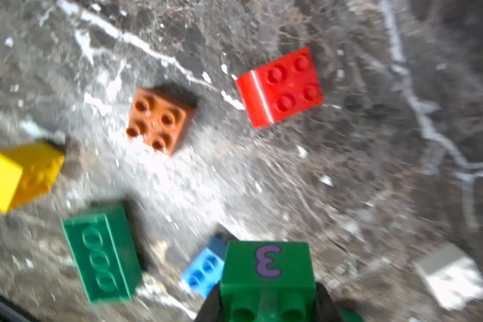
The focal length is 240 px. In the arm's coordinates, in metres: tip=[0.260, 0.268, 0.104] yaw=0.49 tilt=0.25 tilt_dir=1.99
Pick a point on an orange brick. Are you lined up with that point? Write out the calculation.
Orange brick: at (158, 116)
Where the gripper would land: (266, 292)
Gap right in the picture ≈ -0.065 m
Gap up in the picture ≈ 0.061 m
Picture right, in the arm's axes = (cos(yaw), sin(yaw)) = (cos(0.49), sin(0.49)) = (0.882, 0.471)
Picture up, in the arm's axes = (-sin(yaw), cos(yaw)) = (-0.471, 0.882)
Move = gap right · picture right + gap up · picture up = -0.065 · (0.882, 0.471) + 0.061 · (-0.471, 0.882) = (-0.086, 0.023) m
New position = tip + move = (0.260, 0.268) + (-0.086, 0.023) = (0.174, 0.291) m
Length of the move = √((-0.086)² + 0.023²) = 0.089 m
Lined up (within 0.02 m)? 0.089 ≥ 0.02, so no
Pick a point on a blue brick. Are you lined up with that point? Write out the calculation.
Blue brick: at (203, 273)
Where the gripper would land: (266, 292)
Gap right in the picture ≈ -0.045 m
Gap up in the picture ≈ -0.043 m (as if seen from straight overhead; perspective puts the point's pixel above the landing spot)
Picture right, in the arm's axes = (cos(yaw), sin(yaw)) = (cos(0.49), sin(0.49)) = (0.882, 0.471)
Picture up, in the arm's axes = (-sin(yaw), cos(yaw)) = (-0.471, 0.882)
Move = gap right · picture right + gap up · picture up = -0.045 · (0.882, 0.471) + (-0.043) · (-0.471, 0.882) = (-0.019, -0.059) m
New position = tip + move = (0.260, 0.268) + (-0.019, -0.059) = (0.241, 0.209) m
Length of the move = √((-0.019)² + (-0.059)²) = 0.062 m
Lined up (within 0.02 m)? 0.062 ≥ 0.02, so no
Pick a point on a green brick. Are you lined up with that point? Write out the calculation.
Green brick: at (96, 230)
Where the gripper would land: (266, 292)
Gap right in the picture ≈ -0.115 m
Gap up in the picture ≈ -0.011 m (as if seen from straight overhead; perspective puts the point's pixel above the landing spot)
Picture right, in the arm's axes = (cos(yaw), sin(yaw)) = (cos(0.49), sin(0.49)) = (0.882, 0.471)
Picture up, in the arm's axes = (-sin(yaw), cos(yaw)) = (-0.471, 0.882)
Move = gap right · picture right + gap up · picture up = -0.115 · (0.882, 0.471) + (-0.011) · (-0.471, 0.882) = (-0.096, -0.064) m
New position = tip + move = (0.260, 0.268) + (-0.096, -0.064) = (0.164, 0.204) m
Length of the move = √((-0.096)² + (-0.064)²) = 0.115 m
Lined up (within 0.02 m)? 0.115 ≥ 0.02, so no
